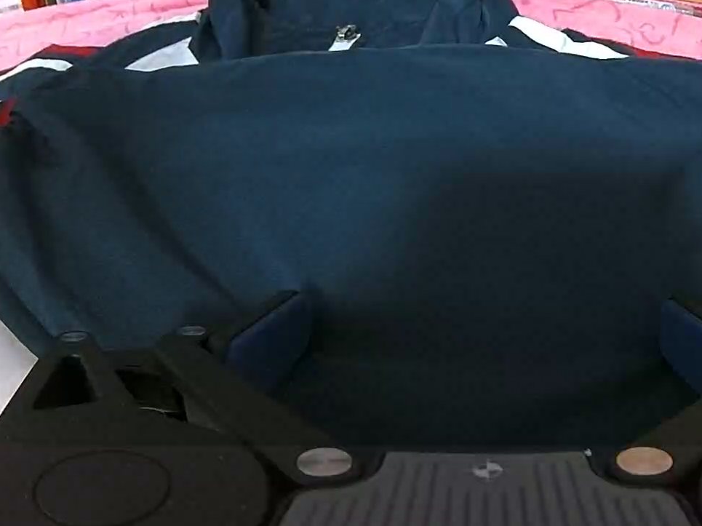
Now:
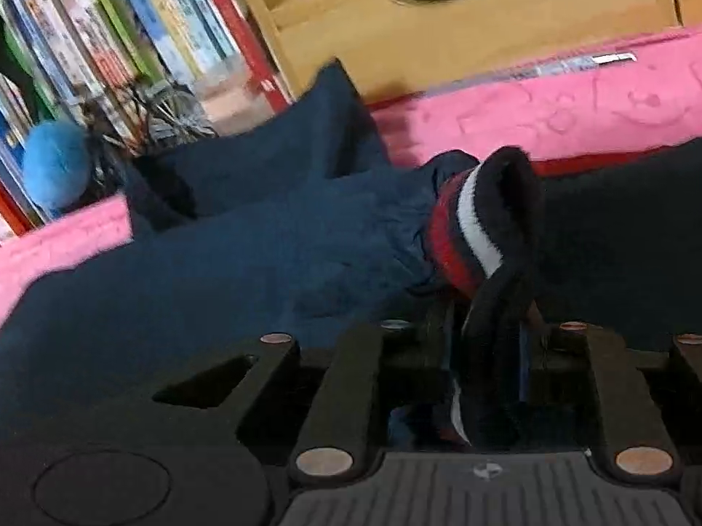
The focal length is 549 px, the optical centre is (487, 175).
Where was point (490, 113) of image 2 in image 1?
[584, 16]
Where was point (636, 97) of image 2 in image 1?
out of view
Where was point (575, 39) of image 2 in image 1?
out of view
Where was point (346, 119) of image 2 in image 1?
out of view
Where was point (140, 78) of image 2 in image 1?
out of view
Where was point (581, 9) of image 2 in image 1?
out of view
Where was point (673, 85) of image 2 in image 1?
out of view
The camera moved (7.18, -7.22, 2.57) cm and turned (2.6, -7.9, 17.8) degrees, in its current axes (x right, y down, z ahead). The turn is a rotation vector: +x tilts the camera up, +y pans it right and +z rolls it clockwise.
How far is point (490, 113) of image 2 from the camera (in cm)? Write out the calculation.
In image 1: (584, 16)
Lens distortion: small
With the camera's turn undone = (584, 16) rotated by (-2.6, 7.9, -17.8) degrees = (610, 4)
Parallax in x = 610 - 490 = 120 px
Pixels from centre = 610 - 487 = 123 px
Depth = (focal length * move right - pixels from centre * move ahead) / parallax = (549 * 7.18 - 123 * 2.57) / 120 = (3941.82 - 316.11) / 120 = 3625.71 / 120 = 30.2 cm
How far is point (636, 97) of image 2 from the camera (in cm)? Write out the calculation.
In image 1: out of view, so can't triangulate
Depth by eye ≈ 26.3 cm
